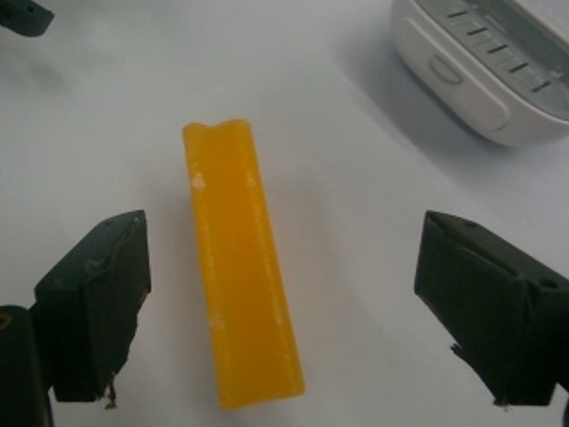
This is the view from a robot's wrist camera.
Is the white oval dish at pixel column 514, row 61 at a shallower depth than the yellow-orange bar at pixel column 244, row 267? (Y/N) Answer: N
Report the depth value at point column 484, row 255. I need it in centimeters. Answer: The depth is 7.9 cm.
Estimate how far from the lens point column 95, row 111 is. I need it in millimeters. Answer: 226 mm from the camera.
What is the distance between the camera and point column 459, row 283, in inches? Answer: The depth is 3.3 in.
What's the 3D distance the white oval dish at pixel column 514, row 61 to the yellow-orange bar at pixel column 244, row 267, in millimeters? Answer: 213 mm or so.
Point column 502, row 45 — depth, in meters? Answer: About 0.249 m from the camera.
